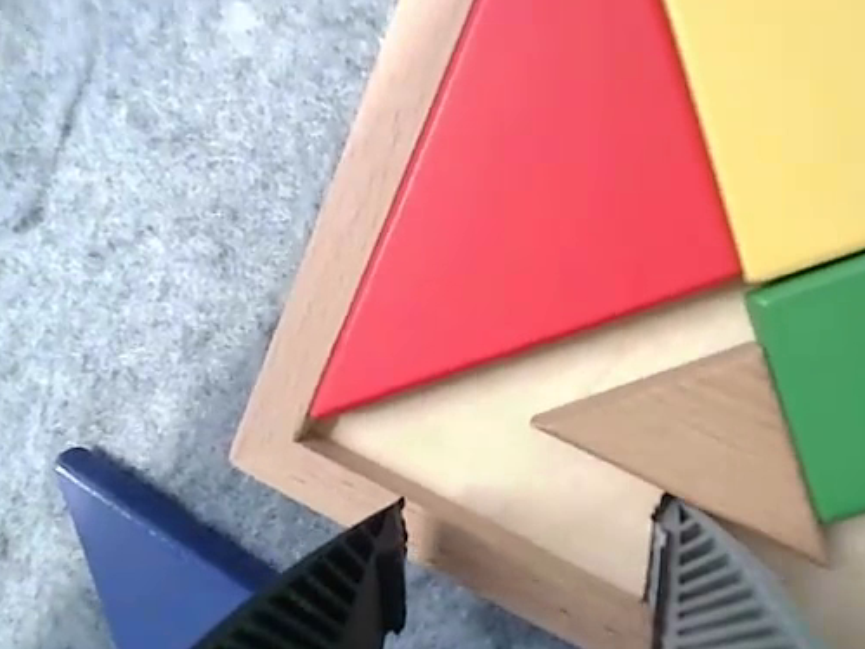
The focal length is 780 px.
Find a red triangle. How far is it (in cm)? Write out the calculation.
Position in the image: (545, 190)
Edge pixels: (444, 81), (532, 346)
Size in the image = sqrt((532 - 444)**2 + (346 - 81)**2) = 279 px
Real size ~ 3.9 cm
Distance from the camera = focal length * real size / size in the image = 780 * 3.9 / 279 = 10.9 cm
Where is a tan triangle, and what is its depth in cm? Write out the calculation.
Position in the image: (701, 445)
Edge pixels: (677, 495), (750, 342)
Size in the image = sqrt((750 - 677)**2 + (495 - 342)**2) = 170 px
Real size ~ 2.5 cm
Distance from the camera = focal length * real size / size in the image = 780 * 2.5 / 170 = 11.5 cm
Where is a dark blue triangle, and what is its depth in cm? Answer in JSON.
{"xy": [156, 559], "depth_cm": 13.9}
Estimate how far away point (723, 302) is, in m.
0.116
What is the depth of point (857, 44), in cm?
9.9
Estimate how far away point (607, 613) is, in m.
0.127
